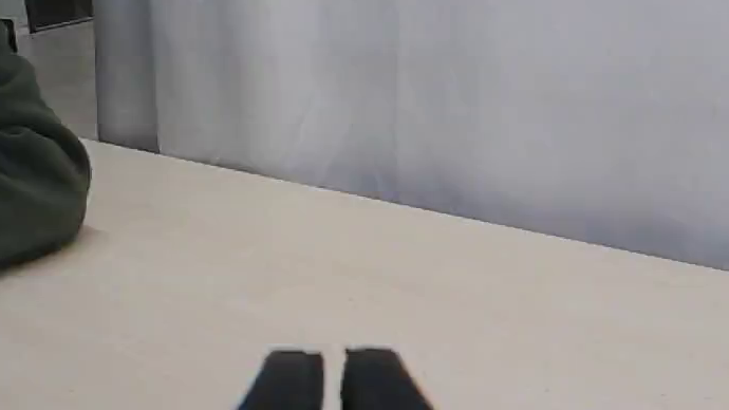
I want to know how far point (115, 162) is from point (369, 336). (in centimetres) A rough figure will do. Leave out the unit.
45
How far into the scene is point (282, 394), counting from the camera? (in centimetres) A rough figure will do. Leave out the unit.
10
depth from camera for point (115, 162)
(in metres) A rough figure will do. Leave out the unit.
0.95
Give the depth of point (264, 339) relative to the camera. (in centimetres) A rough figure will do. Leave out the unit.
60
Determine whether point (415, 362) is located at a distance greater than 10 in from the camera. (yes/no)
yes
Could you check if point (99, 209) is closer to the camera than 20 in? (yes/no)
no
